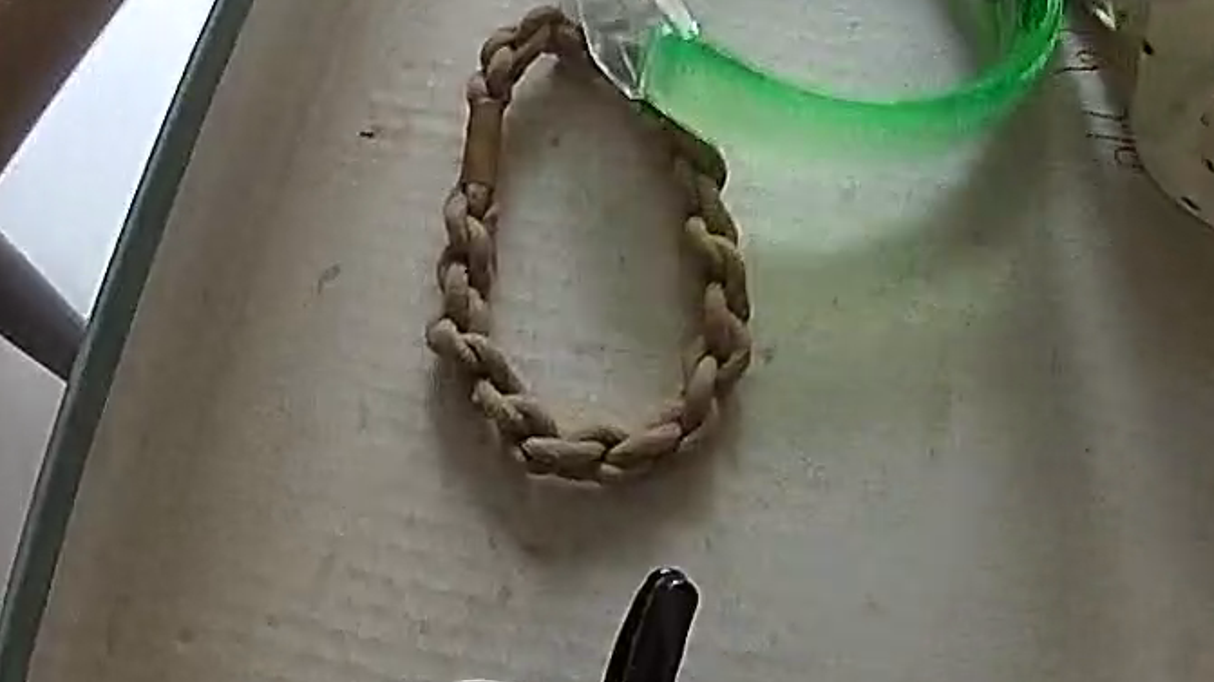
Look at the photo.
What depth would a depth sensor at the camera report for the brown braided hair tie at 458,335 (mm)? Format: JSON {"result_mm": 136}
